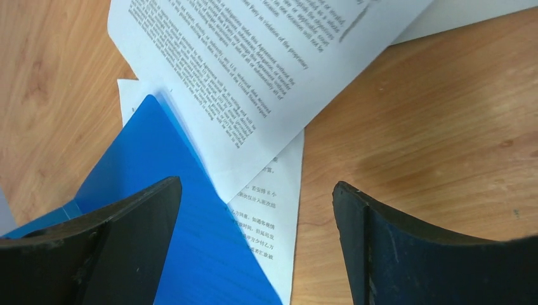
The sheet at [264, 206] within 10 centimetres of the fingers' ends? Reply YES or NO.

YES

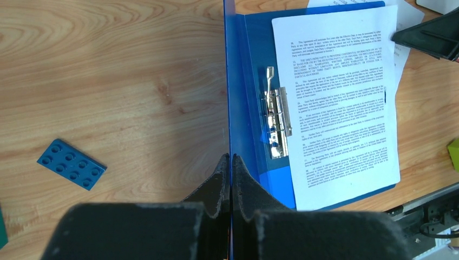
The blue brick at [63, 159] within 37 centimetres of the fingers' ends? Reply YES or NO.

YES

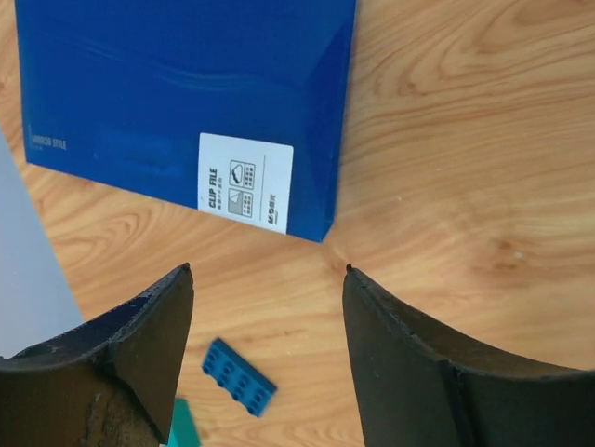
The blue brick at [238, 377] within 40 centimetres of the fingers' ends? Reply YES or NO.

YES

